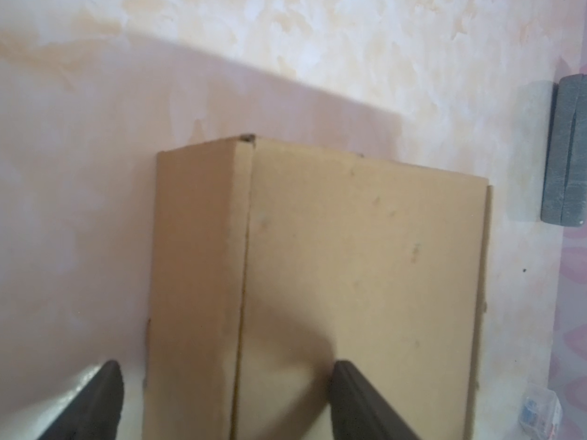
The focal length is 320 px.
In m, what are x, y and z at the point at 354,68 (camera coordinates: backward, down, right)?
(-0.175, -0.076, 0.030)

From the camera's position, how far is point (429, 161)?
245mm

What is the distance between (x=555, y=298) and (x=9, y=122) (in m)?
0.658

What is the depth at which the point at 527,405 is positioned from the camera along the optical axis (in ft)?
1.558

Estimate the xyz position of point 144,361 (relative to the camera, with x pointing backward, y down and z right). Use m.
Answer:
(-0.109, 0.049, -0.055)

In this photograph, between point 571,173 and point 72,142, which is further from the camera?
point 571,173

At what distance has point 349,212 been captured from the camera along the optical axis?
0.328 ft

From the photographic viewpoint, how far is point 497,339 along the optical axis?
1.269ft

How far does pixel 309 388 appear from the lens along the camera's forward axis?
95 mm

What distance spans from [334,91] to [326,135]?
0.85 inches

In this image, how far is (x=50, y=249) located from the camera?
0.270 ft

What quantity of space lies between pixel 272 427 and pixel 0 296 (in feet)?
0.271

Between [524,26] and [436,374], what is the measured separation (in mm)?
352

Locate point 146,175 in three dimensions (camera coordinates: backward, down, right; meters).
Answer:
(-0.101, -0.015, -0.051)

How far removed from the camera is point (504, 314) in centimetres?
39.4

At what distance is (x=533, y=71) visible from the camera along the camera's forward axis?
0.387 m

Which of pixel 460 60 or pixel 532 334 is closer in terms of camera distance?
pixel 460 60

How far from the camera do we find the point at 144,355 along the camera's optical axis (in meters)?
0.109

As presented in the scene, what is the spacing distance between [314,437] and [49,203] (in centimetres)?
10.1

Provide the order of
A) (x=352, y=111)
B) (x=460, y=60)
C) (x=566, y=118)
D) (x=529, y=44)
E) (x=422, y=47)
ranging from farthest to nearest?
(x=566, y=118) → (x=529, y=44) → (x=460, y=60) → (x=422, y=47) → (x=352, y=111)

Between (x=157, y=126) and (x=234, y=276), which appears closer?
(x=234, y=276)

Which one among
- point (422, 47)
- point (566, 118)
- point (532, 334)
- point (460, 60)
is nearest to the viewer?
point (422, 47)

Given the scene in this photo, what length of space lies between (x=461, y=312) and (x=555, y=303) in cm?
48.9
